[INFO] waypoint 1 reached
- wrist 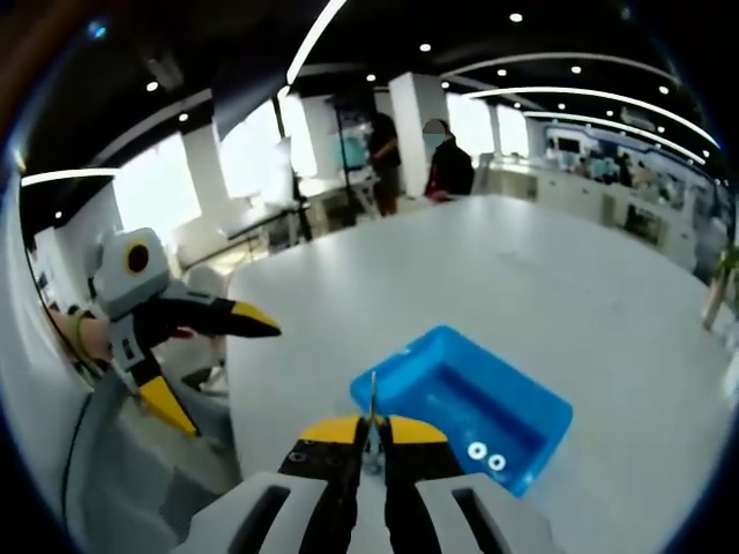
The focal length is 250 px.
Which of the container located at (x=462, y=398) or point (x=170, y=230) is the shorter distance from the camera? the container located at (x=462, y=398)
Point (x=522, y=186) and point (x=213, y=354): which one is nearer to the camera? point (x=213, y=354)
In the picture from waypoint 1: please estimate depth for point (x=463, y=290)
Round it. about 16 inches
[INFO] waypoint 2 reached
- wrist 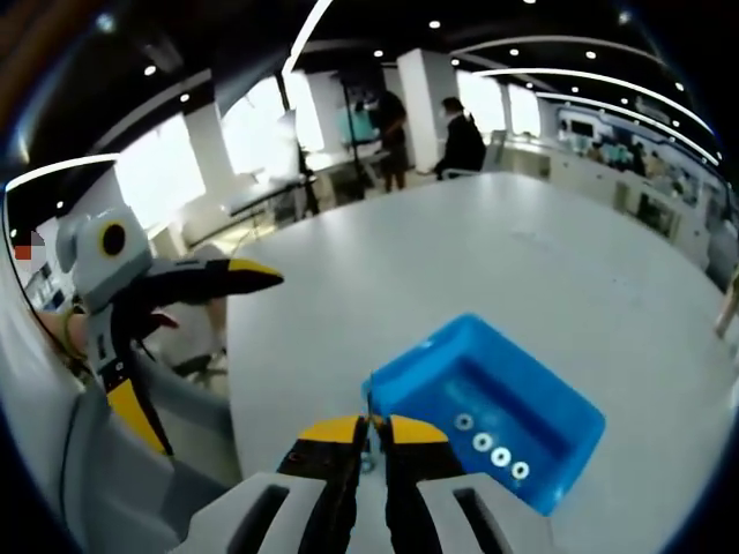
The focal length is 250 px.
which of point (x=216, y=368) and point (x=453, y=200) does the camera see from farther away point (x=216, y=368)
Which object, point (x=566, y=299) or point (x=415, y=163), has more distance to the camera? point (x=415, y=163)
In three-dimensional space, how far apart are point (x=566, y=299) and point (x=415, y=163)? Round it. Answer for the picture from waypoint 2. about 162 inches
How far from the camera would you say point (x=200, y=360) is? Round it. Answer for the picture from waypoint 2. about 31 inches
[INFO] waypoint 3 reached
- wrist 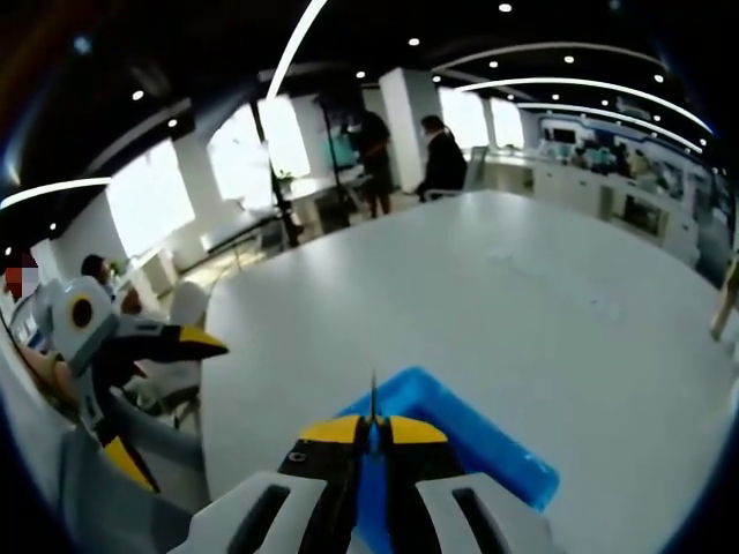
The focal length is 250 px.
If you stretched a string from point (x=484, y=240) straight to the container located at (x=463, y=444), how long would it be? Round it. about 19 inches
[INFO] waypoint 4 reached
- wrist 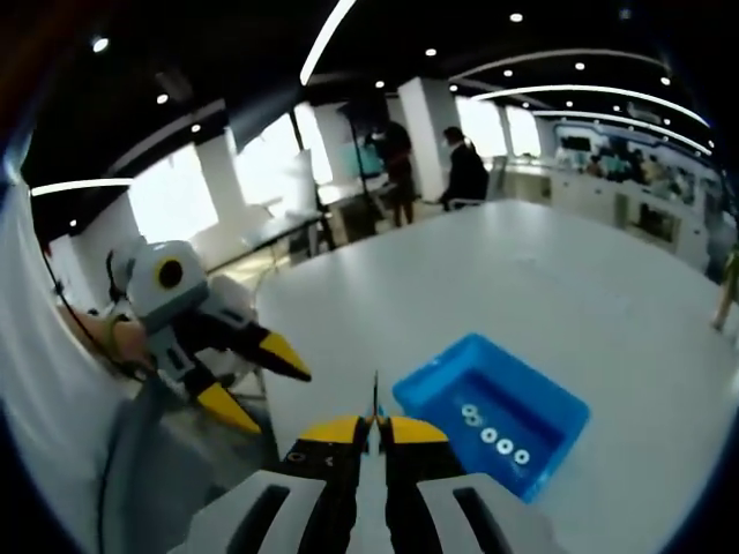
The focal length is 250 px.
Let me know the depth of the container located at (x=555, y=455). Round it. about 6 inches
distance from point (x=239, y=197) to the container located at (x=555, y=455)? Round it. about 172 inches
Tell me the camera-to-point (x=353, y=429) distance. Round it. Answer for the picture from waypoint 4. about 3 inches
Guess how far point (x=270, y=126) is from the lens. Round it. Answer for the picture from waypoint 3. about 117 inches
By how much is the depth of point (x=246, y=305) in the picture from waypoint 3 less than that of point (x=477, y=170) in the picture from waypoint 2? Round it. 40 inches
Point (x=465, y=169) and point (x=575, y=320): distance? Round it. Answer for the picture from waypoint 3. about 66 inches
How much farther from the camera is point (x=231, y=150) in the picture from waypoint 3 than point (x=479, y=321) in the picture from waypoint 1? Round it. 101 inches
